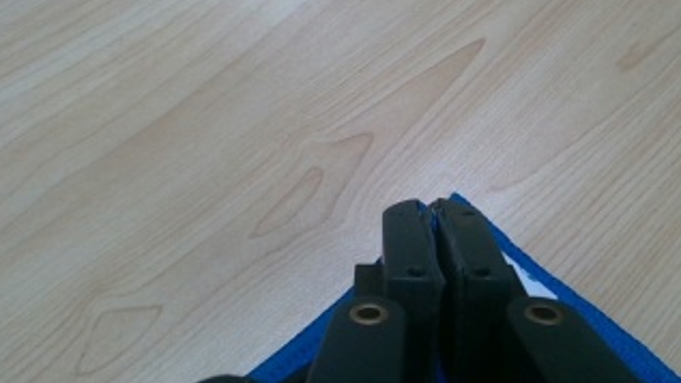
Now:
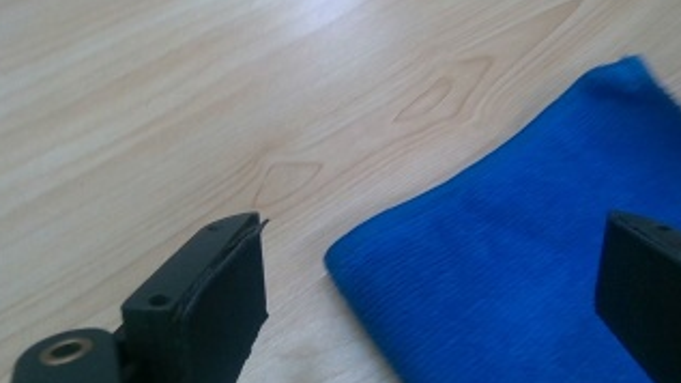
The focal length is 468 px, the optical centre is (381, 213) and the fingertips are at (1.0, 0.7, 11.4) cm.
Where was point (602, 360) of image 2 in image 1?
out of view
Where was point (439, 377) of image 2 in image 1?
out of view
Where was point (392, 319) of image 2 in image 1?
out of view
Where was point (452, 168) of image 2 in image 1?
[318, 296]
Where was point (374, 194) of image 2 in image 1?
[225, 340]
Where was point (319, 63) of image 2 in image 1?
[163, 163]
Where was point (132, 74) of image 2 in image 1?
out of view
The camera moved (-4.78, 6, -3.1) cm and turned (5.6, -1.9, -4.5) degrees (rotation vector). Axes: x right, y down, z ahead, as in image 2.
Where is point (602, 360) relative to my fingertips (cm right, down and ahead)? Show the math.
In image 1: out of view, so can't triangulate
Depth by eye ≈ 15.4 cm
Right of the camera = (x − centre x) × depth ÷ focal length = (602 − 381) × 15.4 ÷ 468 = 7.3 cm
Down from the camera = (y − centre y) × depth ÷ focal length = (360 − 213) × 15.4 ÷ 468 = 4.8 cm
From the fingertips = (right, down, depth) − fingertips = (7.3, 4.8, 15.4) − (1.0, 0.7, 11.4) = (6.3, 4.1, 4.0) cm
Would the fingertips close on that exact spot? no
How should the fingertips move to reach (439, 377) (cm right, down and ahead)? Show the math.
In image 1: out of view, so can't triangulate
Depth by eye ≈ 14.4 cm
Right of the camera = (x − centre x) × depth ÷ focal length = (439 − 381) × 14.4 ÷ 468 = 1.8 cm
Down from the camera = (y − centre y) × depth ÷ focal length = (377 − 213) × 14.4 ÷ 468 = 5.0 cm
From the fingertips = (right, down, depth) − fingertips = (1.8, 5.0, 14.4) − (1.0, 0.7, 11.4) = (0.8, 4.3, 3.0) cm
Would the fingertips close on that exact spot? no
